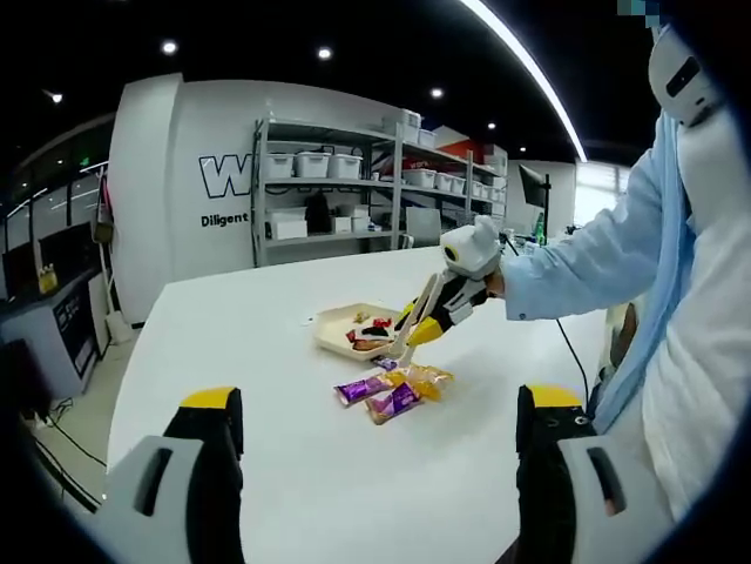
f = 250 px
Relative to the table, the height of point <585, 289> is 196 mm.
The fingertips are 197 mm off the table.
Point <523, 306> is 152 mm above the table.
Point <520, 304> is 156 mm above the table.
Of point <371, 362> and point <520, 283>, point <371, 362> is lower.
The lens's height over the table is 283 mm.
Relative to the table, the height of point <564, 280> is 203 mm.
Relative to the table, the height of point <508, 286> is 179 mm.
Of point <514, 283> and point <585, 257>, point <514, 283> is lower.
